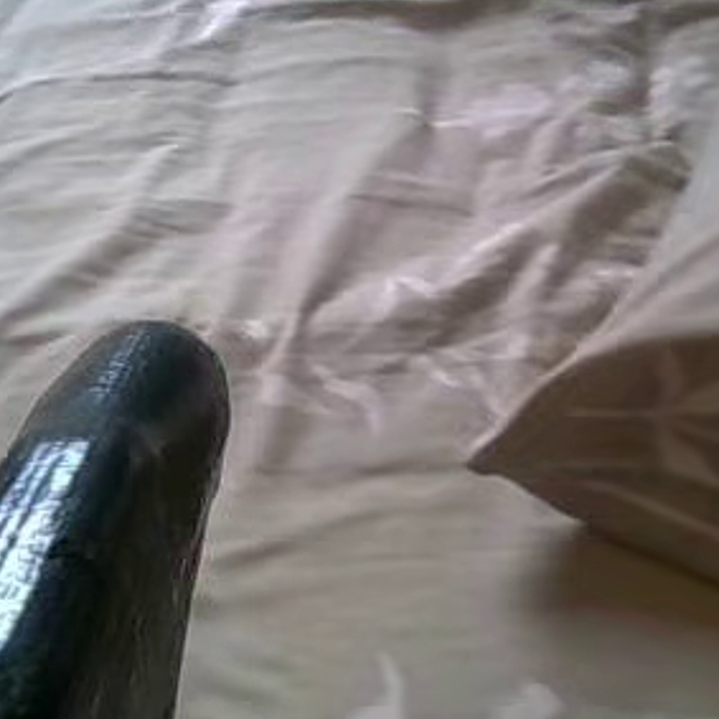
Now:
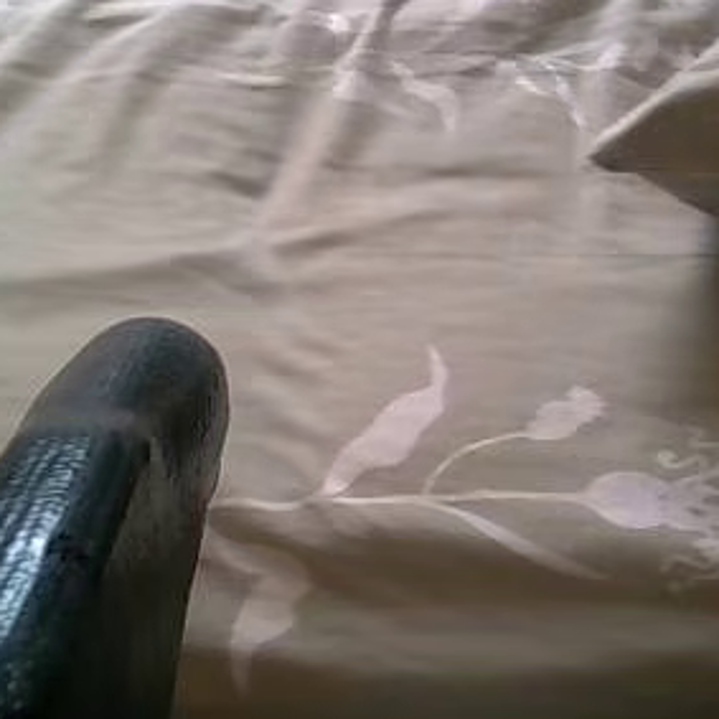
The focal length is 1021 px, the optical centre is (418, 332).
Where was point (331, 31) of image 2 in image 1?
[251, 337]
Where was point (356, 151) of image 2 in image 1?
[287, 455]
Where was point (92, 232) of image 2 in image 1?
hidden
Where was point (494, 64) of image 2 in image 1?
[409, 360]
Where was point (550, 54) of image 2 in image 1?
[461, 346]
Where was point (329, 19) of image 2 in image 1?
[247, 325]
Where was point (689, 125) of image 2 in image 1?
[609, 422]
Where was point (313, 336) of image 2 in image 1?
[263, 654]
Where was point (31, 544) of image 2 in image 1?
on the gripper
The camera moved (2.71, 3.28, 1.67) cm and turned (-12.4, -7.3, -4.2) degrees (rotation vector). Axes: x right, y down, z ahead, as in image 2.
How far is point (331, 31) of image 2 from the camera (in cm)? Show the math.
Match in image 1: (251, 337)
Lens distortion: small
Without the rotation = (251, 337) rotated by (12.4, 7.3, 4.2) degrees = (389, 106)
Shift in y = 106 - 31 = 75 px
Pixels from centre = 106 - 332 = -226 px
Depth = (focal length * move down - pixels from centre * move ahead) / shift = (1021 * 3.28 - (-226) * 1.67) / 75 = (3348.88 - (-377.42)) / 75 = 3726.3 / 75 = 49.7 cm
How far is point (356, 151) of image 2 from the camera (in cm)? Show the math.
Match in image 1: (287, 455)
Lens distortion: small
Without the rotation = (287, 455) rotated by (12.4, 7.3, 4.2) degrees = (418, 228)
Shift in y = 228 - 151 = 77 px
Pixels from centre = 228 - 332 = -104 px
Depth = (focal length * move down - pixels from centre * move ahead) / shift = (1021 * 3.28 - (-104) * 1.67) / 77 = (3348.88 - (-173.68)) / 77 = 3522.56 / 77 = 45.7 cm
